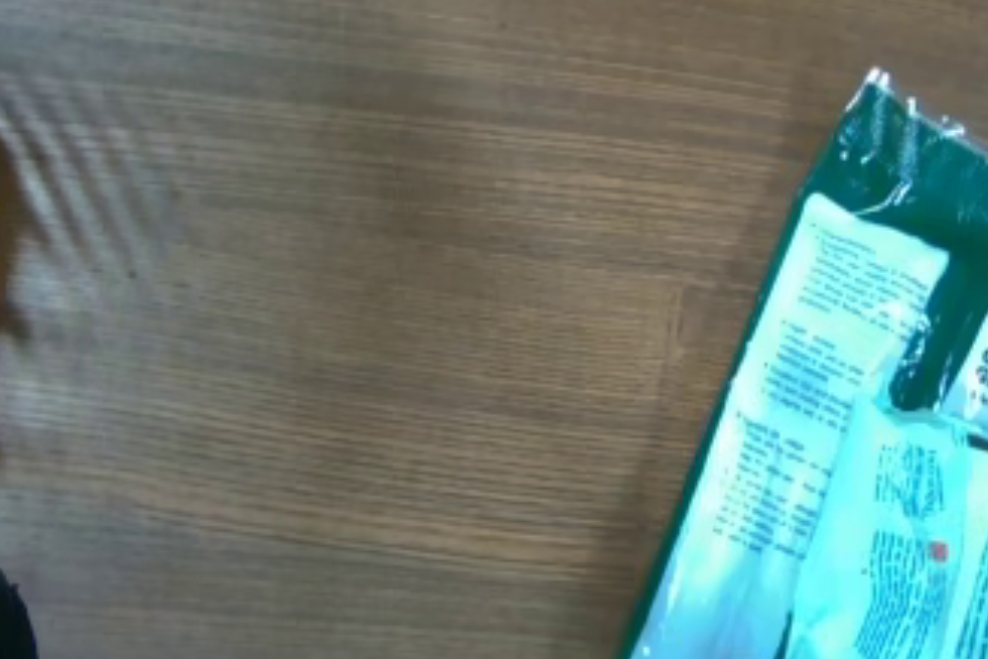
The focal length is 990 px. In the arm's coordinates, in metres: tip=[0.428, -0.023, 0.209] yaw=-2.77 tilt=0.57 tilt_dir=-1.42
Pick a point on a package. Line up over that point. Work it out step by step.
Package: pixel (959, 306)
Where the gripper would land: (484, 449)
Offset right in the picture ≈ 0.155 m
Offset up in the picture ≈ 0.048 m
Picture right, in the arm's axes = (cos(yaw), sin(yaw)) = (cos(-2.77), sin(-2.77)) = (-0.932, -0.363)
Picture up, in the arm's axes = (-sin(yaw), cos(yaw)) = (0.363, -0.932)
Move = offset right × picture right + offset up × picture up = 0.155 × (-0.932, -0.363) + 0.048 × (0.363, -0.932) = (-0.127, -0.101) m
New position = tip + move = (0.428, -0.023) + (-0.127, -0.101) = (0.301, -0.124) m
Distance to move = √((-0.127)² + (-0.101)²) = 0.162 m
Already lined up (within 0.02 m)? 0.162 ≥ 0.02, so no
